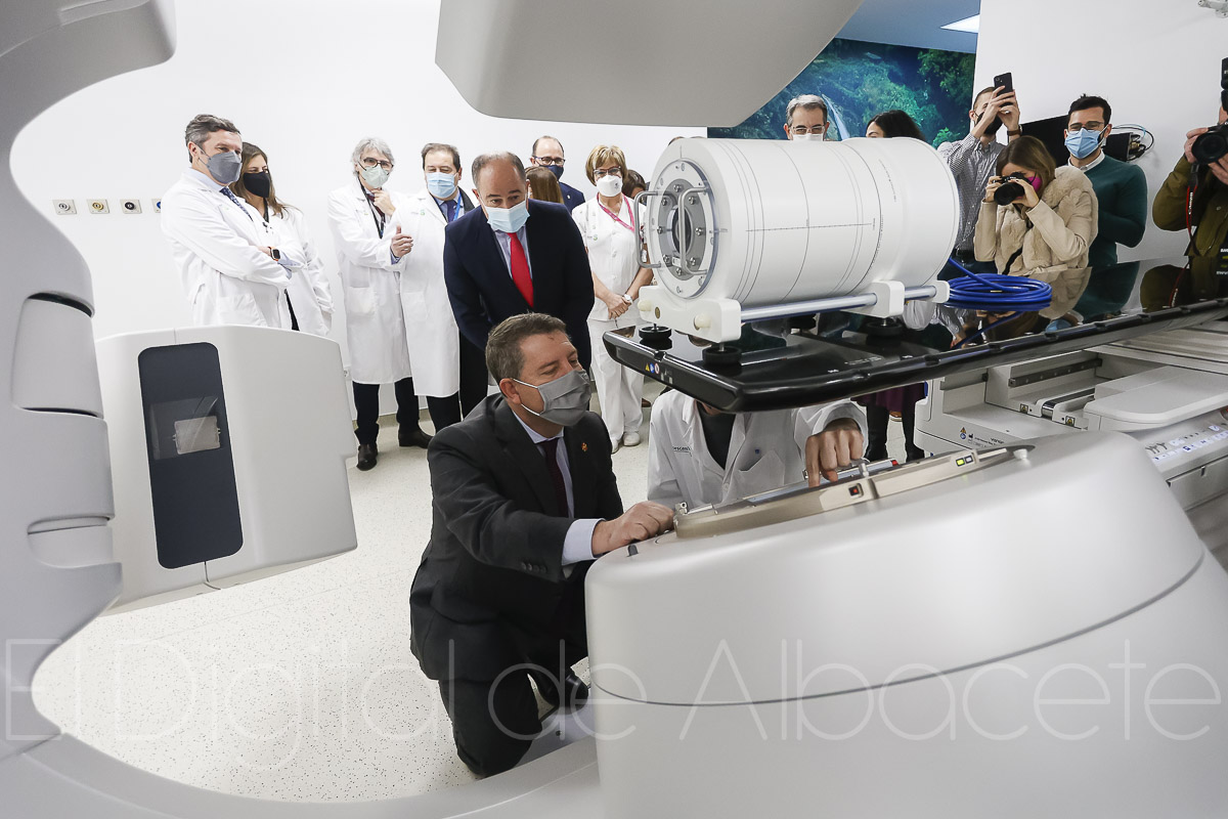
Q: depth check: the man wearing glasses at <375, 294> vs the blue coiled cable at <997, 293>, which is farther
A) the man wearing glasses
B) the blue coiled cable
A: A)
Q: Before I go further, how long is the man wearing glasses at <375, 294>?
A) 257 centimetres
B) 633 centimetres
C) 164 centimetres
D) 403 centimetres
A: C)
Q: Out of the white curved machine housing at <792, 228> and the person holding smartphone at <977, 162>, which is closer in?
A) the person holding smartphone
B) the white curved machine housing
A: B)
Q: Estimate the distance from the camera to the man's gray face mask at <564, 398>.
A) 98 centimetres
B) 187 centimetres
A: B)
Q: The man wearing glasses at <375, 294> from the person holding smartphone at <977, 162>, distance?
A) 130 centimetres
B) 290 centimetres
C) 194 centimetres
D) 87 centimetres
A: B)
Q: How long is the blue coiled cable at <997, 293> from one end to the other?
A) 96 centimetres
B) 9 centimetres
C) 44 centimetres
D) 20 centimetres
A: D)
